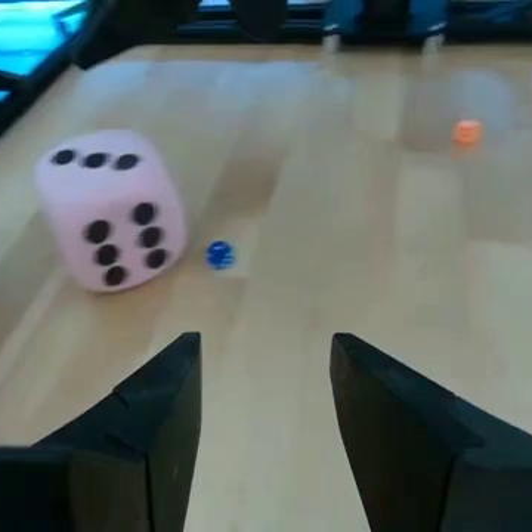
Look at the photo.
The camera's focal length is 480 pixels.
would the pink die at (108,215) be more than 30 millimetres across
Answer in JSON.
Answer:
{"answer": true}
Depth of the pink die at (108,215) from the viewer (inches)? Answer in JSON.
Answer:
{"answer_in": 10.9}
